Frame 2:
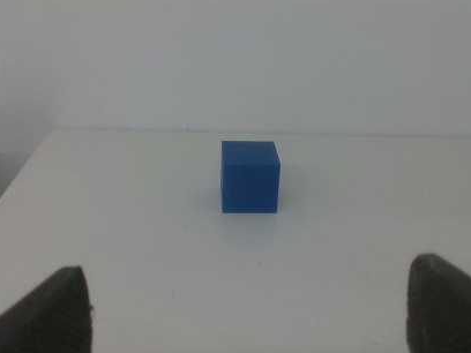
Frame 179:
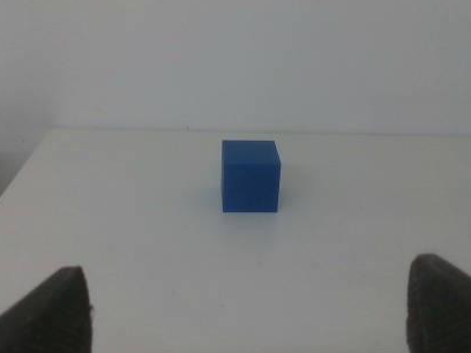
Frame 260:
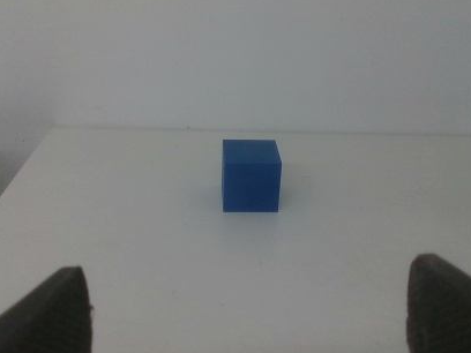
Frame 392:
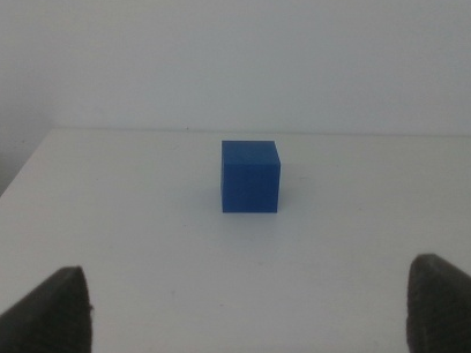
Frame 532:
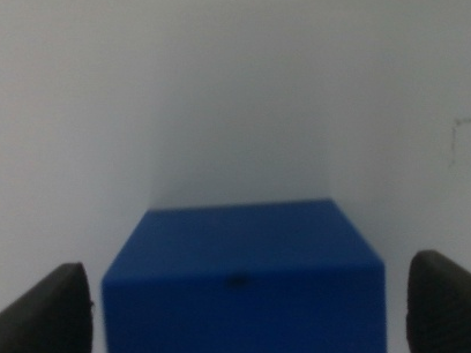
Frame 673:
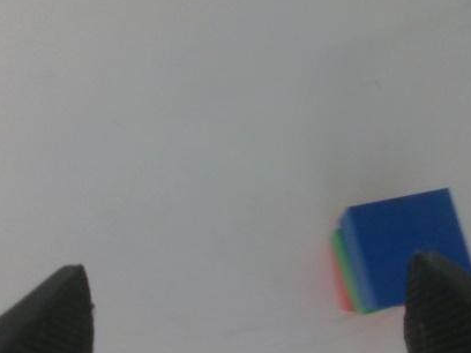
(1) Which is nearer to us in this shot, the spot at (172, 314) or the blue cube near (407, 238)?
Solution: The blue cube near (407, 238)
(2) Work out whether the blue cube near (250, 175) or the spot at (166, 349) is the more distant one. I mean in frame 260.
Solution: The blue cube near (250, 175)
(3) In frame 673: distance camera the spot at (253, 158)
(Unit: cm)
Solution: About 42.3 centimetres
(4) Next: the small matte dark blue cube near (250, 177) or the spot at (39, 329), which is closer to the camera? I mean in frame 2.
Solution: The spot at (39, 329)
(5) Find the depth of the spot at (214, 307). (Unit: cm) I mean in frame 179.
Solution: About 37.7 centimetres
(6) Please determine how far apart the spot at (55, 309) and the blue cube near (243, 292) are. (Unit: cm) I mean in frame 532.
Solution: About 3.6 centimetres
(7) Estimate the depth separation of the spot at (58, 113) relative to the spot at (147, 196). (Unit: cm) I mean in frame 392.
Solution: About 12.3 centimetres
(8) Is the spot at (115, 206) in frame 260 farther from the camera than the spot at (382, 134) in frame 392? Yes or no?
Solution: No
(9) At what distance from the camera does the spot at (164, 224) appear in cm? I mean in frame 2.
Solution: About 47.2 centimetres
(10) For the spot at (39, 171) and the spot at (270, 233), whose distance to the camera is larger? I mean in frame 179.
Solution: The spot at (39, 171)
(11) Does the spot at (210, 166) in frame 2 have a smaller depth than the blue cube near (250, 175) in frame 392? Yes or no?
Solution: No
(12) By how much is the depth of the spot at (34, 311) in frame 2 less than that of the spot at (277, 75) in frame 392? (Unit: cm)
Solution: 52.4 centimetres
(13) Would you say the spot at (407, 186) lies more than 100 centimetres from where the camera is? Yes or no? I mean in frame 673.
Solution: No
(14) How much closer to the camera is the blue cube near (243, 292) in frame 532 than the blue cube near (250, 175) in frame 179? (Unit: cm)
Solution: 36.2 centimetres
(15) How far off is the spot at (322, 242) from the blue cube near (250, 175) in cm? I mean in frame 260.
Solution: About 8.6 centimetres
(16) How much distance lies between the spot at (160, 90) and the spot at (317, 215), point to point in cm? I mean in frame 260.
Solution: About 25.7 centimetres
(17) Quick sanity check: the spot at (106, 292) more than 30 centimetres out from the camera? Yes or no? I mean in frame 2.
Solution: Yes
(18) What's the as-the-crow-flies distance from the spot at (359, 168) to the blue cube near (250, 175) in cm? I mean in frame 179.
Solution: About 16.5 centimetres
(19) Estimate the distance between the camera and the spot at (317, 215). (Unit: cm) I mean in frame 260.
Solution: About 48.8 centimetres
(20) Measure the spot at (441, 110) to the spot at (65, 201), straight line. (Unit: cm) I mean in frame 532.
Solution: About 11.1 centimetres
